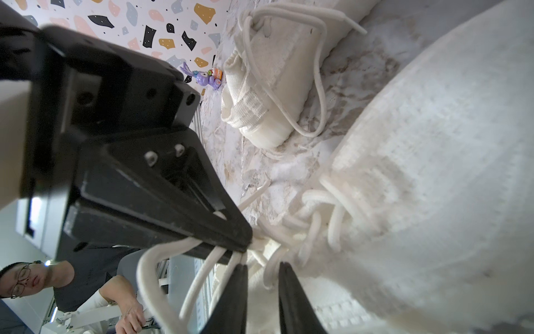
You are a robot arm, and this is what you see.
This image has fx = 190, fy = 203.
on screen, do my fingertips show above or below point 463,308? Above
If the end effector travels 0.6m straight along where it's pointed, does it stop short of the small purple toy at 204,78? No
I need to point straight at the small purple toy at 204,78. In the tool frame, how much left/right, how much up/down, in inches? 5.6 left, 2.5 up
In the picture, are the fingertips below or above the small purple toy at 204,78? Below
